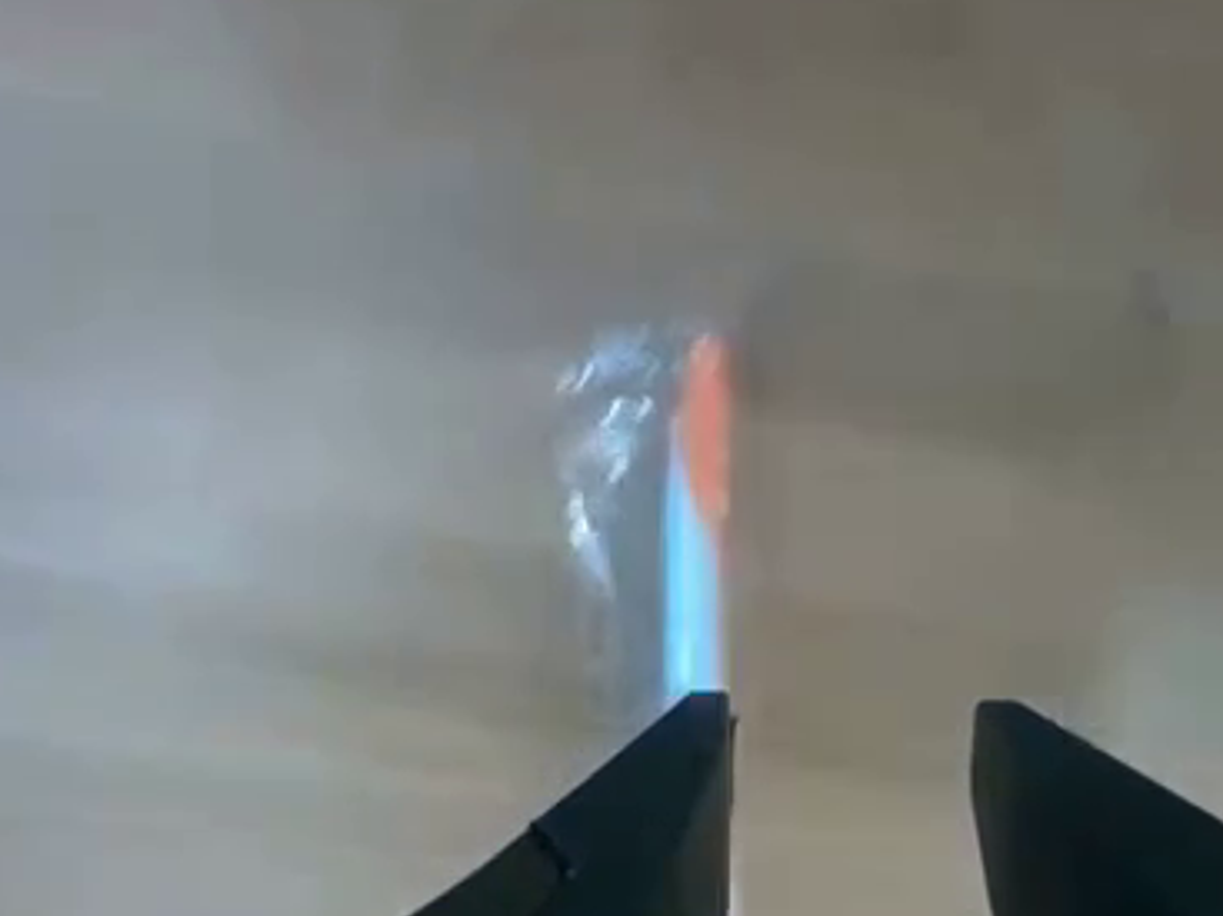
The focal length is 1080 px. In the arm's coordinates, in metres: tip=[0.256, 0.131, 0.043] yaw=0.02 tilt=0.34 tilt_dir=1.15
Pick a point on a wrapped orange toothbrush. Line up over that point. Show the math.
Wrapped orange toothbrush: at (701, 521)
Spot straight below the gripper: (780, 682)
Gap right in the image: about -0.012 m
Gap up in the image: about 0.023 m
Image right, in the arm's axes = (cos(yaw), sin(yaw)) = (cos(0.02), sin(0.02)) = (1.000, 0.020)
Image up, in the arm's axes = (-sin(yaw), cos(yaw)) = (-0.020, 1.000)
Move = gap right * image right + gap up * image up = -0.012 * (1.000, 0.020) + 0.023 * (-0.020, 1.000) = (-0.012, 0.023) m
Target = tip + move = (0.256, 0.131) + (-0.012, 0.023) = (0.244, 0.154) m
Length of the move = sqrt((-0.012)^2 + 0.023^2) = 0.026 m
Lined up before moving (within 0.02 m)? 0.026 >= 0.02, so no
